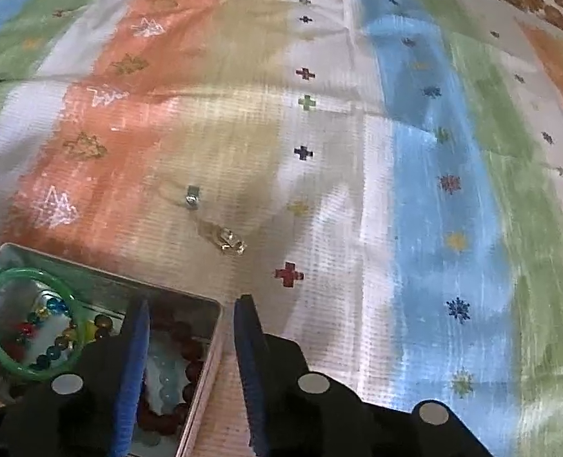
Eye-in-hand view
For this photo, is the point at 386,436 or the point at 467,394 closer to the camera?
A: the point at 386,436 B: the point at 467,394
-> A
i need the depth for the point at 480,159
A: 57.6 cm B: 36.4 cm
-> B
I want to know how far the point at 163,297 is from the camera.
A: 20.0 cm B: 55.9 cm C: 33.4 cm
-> A
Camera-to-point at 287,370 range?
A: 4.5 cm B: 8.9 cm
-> B
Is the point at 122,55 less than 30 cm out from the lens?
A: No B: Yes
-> A
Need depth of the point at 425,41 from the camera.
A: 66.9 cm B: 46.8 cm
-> B
